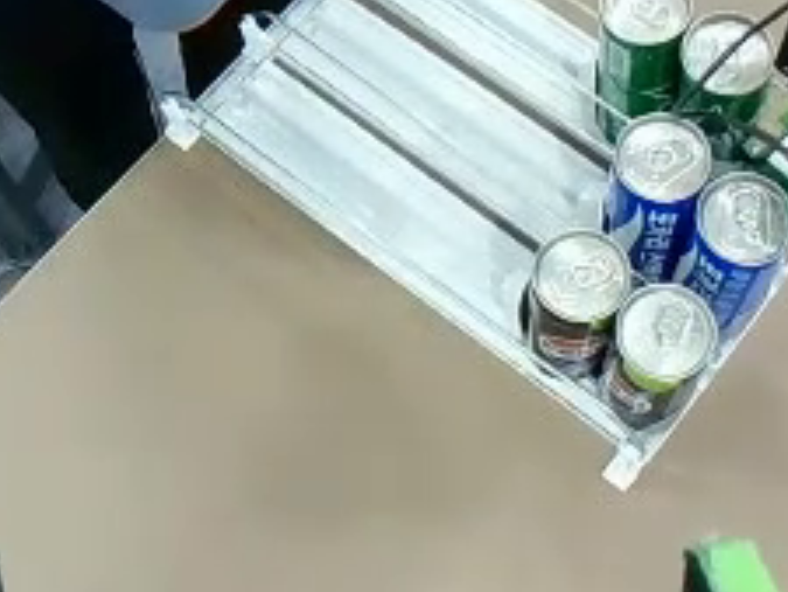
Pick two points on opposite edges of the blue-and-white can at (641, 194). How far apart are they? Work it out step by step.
Real size ~ 4.6 cm
Edge pixels: (609, 185), (693, 209)
Size in pixels = sqrt((693 - 609)**2 + (209 - 185)**2) = 87 px
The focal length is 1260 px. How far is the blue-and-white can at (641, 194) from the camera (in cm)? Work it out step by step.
Depth = focal length * real size / size in pixels = 1260 * 4.6 / 87 = 66.6 cm
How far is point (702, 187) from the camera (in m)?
0.635
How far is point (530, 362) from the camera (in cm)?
74.0
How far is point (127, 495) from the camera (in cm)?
74.5
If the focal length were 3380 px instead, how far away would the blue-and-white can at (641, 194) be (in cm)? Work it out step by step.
Depth = focal length * real size / size in pixels = 3380 * 4.6 / 87 = 178.7 cm
